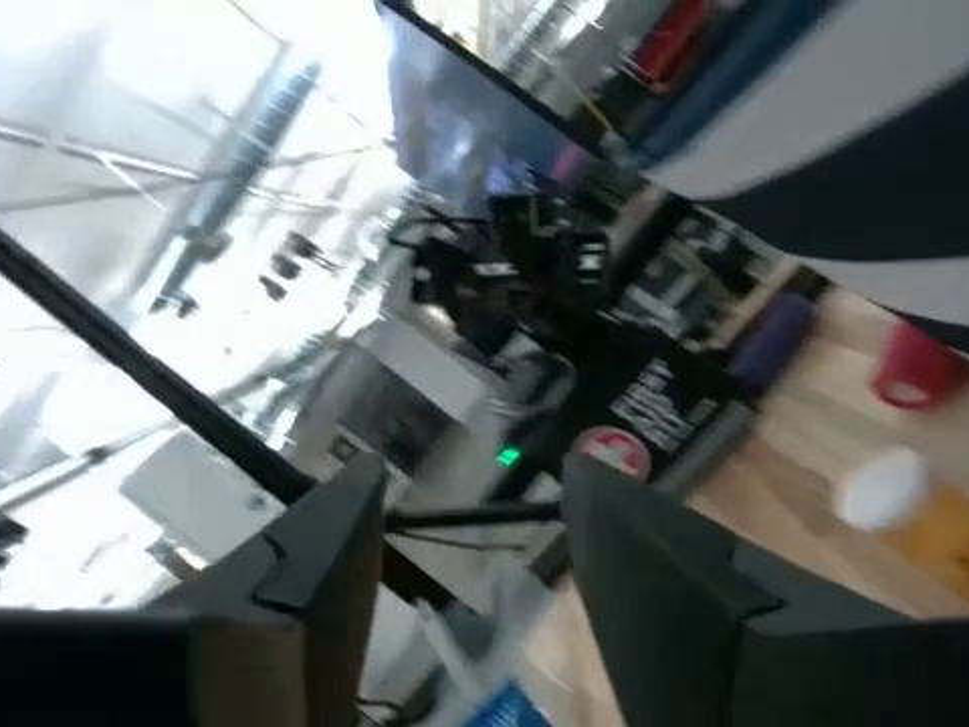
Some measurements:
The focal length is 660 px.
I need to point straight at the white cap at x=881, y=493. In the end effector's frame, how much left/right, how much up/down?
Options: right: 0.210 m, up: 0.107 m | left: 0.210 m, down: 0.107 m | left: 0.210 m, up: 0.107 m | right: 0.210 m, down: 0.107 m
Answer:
right: 0.210 m, down: 0.107 m
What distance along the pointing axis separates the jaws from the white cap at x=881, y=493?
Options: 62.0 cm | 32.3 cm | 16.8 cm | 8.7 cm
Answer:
16.8 cm
